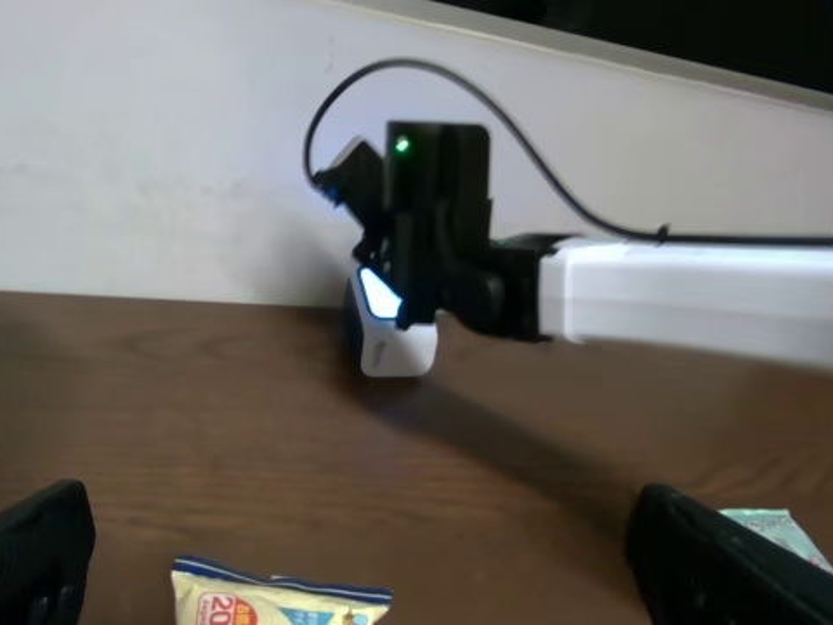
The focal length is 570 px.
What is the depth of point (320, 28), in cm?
58.7
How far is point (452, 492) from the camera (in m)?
0.503
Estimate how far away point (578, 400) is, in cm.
67.9
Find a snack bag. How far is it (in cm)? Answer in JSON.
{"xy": [223, 598], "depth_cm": 31.7}
